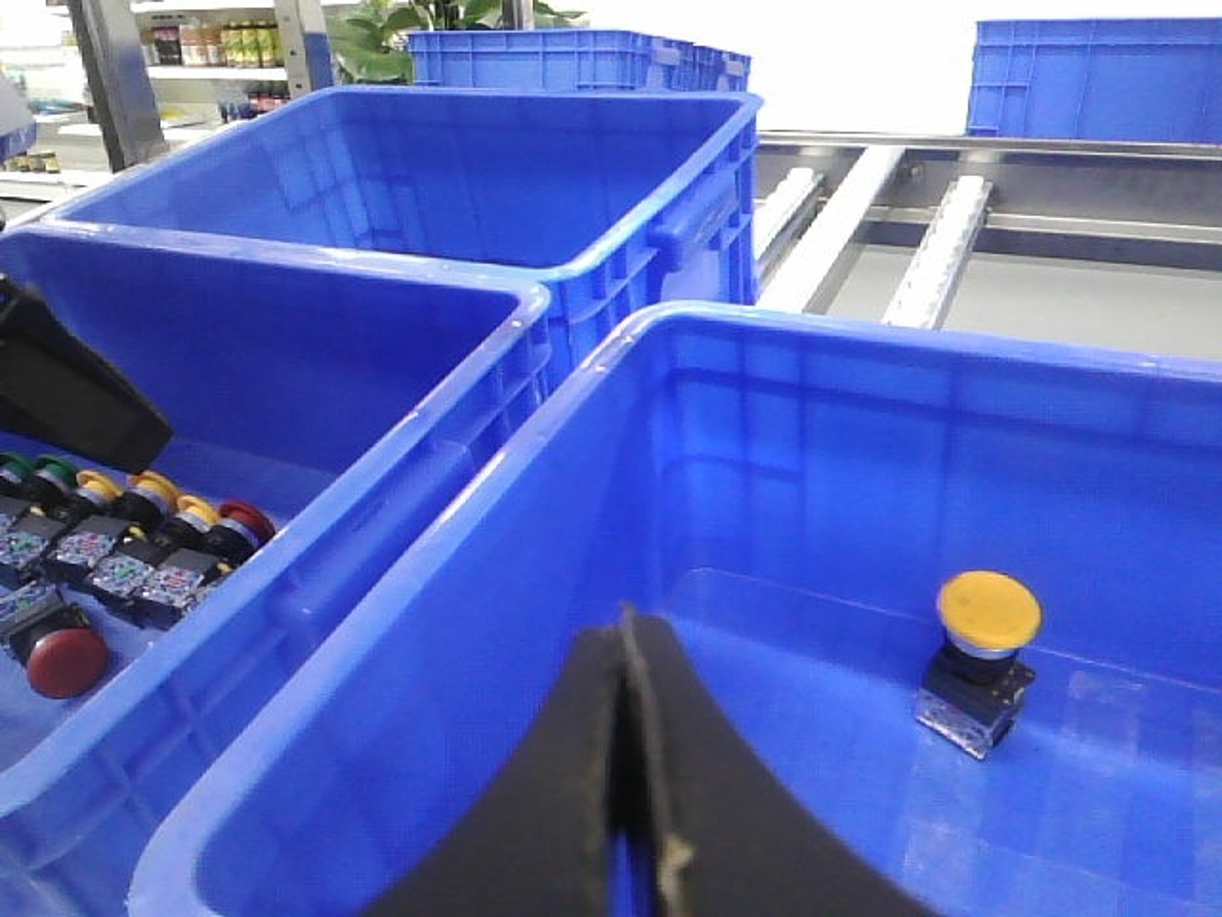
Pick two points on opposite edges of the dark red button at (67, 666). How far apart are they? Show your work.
Physical size ≈ 3.3 cm
Edges: (67, 629), (67, 696)
Apparent size = 696 − 629 = 67 px
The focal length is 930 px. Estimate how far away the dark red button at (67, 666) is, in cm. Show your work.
Depth = focal length × physical size ÷ apparent size = 930 × 3.3 ÷ 67 = 45.8 cm
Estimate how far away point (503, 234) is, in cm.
82.4
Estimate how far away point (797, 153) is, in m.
0.861
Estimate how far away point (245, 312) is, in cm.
52.6
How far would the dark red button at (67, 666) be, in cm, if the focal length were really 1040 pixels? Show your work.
Depth = focal length × physical size ÷ apparent size = 1040 × 3.3 ÷ 67 = 51.2 cm
